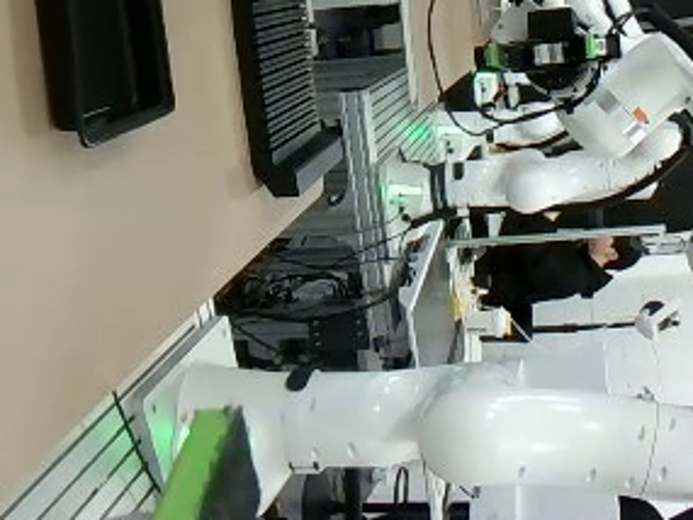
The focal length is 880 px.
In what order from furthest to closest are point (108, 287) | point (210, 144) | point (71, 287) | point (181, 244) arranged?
point (210, 144) > point (181, 244) > point (108, 287) > point (71, 287)

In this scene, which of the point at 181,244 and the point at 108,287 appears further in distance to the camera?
the point at 181,244

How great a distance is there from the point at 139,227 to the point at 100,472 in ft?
0.999

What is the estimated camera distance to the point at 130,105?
664mm

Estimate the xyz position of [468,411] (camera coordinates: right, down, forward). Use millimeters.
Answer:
(123, 159, 902)

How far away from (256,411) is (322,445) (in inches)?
3.24

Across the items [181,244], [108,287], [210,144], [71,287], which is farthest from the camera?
[210,144]

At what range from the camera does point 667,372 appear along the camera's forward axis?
430.5 cm

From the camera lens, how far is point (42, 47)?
1.820 feet

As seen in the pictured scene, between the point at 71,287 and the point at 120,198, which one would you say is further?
the point at 120,198

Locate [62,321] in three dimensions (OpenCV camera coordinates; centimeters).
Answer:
(-19.3, 4.5, 57.6)

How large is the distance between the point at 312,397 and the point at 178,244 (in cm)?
30.7

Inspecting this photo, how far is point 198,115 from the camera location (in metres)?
0.794

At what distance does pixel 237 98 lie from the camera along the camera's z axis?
0.888 m

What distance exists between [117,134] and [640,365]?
4.217m

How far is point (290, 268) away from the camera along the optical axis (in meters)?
2.482

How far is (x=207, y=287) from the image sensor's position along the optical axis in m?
0.803

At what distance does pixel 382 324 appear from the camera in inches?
81.88

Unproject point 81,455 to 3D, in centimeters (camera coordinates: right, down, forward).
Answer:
(-26.0, 19.3, 82.3)

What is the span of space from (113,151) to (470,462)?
19.22 inches

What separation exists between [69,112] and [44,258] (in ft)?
0.318

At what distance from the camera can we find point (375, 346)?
215.4 cm
